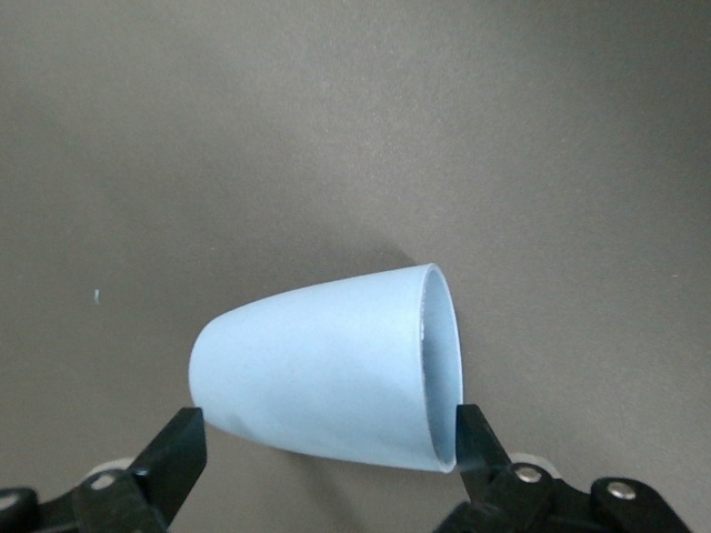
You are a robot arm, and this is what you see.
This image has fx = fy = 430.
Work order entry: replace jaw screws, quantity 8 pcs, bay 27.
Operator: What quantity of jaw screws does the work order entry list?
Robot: The entry lists 8 pcs of jaw screws.
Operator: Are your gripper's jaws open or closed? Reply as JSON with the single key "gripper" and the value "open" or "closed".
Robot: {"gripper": "open"}
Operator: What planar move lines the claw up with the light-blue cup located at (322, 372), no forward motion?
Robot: 0.2 centimetres to the left; 2.8 centimetres up.
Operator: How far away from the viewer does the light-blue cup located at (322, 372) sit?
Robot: 14.9 centimetres.
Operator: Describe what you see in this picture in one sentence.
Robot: A pale blue cup lies on its side on a plain grey-brown surface, with two black gripper fingers reaching in from the bottom of the view.
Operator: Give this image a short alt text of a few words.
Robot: Pale blue cup lying between black gripper jaws
